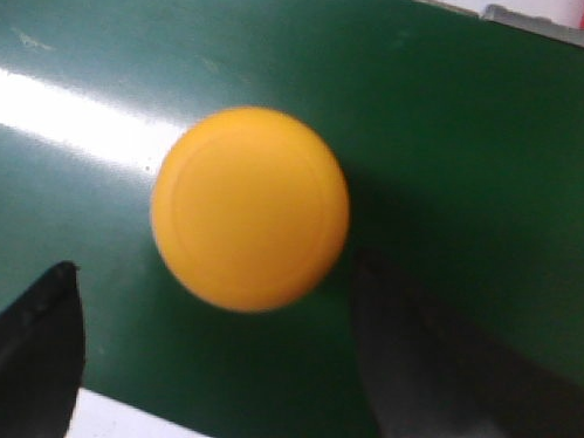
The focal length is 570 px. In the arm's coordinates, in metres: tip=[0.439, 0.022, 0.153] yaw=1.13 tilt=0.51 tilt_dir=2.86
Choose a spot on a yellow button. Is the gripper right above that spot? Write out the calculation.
Yellow button: at (252, 206)
Spot straight below the gripper: (220, 300)
Error right in the image ≈ 0.008 m
Error up in the image ≈ 0.018 m
Image right, in the arm's axes = (cos(yaw), sin(yaw)) = (cos(1.13), sin(1.13)) = (0.427, 0.904)
Image up, in the arm's axes = (-sin(yaw), cos(yaw)) = (-0.904, 0.427)
Move = error right × image right + error up × image up = 0.008 × (0.427, 0.904) + 0.018 × (-0.904, 0.427) = (-0.013, 0.015) m
Goal = tip + move = (0.439, 0.022) + (-0.013, 0.015) = (0.426, 0.037) m
Distance to move = √((-0.013)² + 0.015²) = 0.01985 m
Lined up (within 0.02 m)? 0.01985 < 0.02, so yes
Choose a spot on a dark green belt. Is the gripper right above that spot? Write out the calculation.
Dark green belt: at (15, 16)
Spot straight below the gripper: (220, 300)
Error right in the image ≈ -0.069 m
Error up in the image ≈ 0.085 m
Image right, in the arm's axes = (cos(yaw), sin(yaw)) = (cos(1.13), sin(1.13)) = (0.427, 0.904)
Image up, in the arm's axes = (-sin(yaw), cos(yaw)) = (-0.904, 0.427)
Move = error right × image right + error up × image up = -0.069 × (0.427, 0.904) + 0.085 × (-0.904, 0.427) = (-0.106, -0.026) m
Goal = tip + move = (0.439, 0.022) + (-0.106, -0.026) = (0.333, -0.004) m
Distance to move = √((-0.106)² + (-0.026)²) = 0.109 m
Lined up (within 0.02 m)? 0.109 ≥ 0.02, so no
